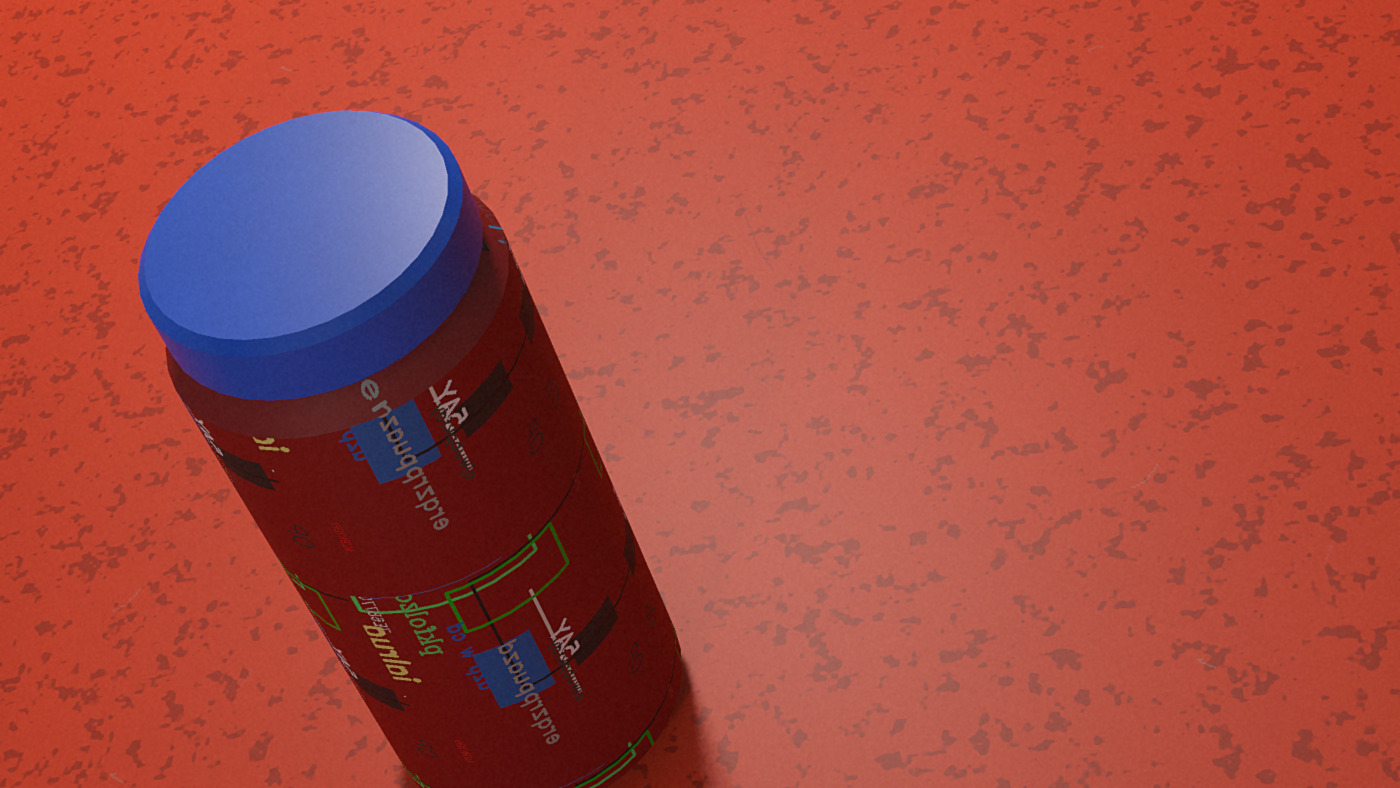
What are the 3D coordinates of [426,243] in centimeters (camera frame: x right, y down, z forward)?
(-4.6, -2.5, 41.2)

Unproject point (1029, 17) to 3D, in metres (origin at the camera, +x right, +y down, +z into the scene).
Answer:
(0.085, -0.097, 0.638)

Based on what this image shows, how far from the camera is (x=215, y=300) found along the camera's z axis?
0.42 metres

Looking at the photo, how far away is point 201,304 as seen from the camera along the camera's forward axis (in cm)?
41.6

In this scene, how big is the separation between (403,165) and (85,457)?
0.22m

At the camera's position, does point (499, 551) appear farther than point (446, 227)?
Yes

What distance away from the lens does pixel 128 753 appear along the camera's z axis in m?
0.55

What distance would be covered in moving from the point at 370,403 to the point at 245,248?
0.115ft

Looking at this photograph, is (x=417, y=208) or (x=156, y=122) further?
(x=156, y=122)

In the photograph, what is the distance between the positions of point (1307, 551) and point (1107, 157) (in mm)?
130

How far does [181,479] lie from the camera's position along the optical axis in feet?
1.98

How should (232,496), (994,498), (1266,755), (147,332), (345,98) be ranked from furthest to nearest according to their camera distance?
(345,98)
(147,332)
(232,496)
(994,498)
(1266,755)

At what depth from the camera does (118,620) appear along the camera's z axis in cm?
57.7

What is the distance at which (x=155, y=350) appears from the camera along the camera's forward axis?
63.7 cm

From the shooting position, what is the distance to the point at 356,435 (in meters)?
0.42

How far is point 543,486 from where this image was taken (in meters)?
0.45
